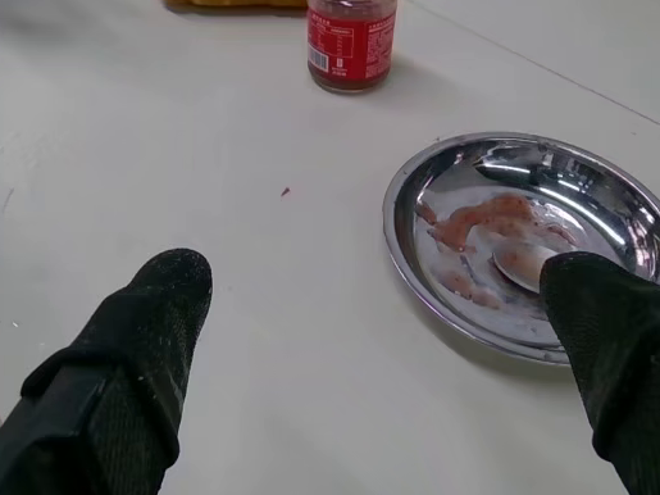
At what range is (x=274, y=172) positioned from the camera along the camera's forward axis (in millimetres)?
293

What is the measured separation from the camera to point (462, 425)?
0.201 meters

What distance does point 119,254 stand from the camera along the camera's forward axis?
25.4 cm

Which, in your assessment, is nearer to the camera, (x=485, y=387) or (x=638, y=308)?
(x=638, y=308)

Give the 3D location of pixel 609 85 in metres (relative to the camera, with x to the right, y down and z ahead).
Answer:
(0.204, -0.118, 0.363)

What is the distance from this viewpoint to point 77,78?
35.0cm

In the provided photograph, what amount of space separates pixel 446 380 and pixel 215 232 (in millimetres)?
135

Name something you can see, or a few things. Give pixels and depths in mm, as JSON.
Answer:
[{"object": "jam", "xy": [350, 42], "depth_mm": 319}]

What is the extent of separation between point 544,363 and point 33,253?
247 millimetres

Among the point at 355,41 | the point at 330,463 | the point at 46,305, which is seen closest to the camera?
the point at 330,463

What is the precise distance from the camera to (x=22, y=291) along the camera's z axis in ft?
0.786

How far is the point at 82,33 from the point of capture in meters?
0.390

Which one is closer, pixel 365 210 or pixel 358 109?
pixel 365 210

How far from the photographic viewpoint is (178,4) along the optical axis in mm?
421

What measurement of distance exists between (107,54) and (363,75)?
0.643 ft

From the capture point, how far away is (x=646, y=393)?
70 mm

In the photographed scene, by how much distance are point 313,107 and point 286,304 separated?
0.153 m

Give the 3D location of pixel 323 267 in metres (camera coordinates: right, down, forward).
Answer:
(-0.003, 0.010, 0.251)
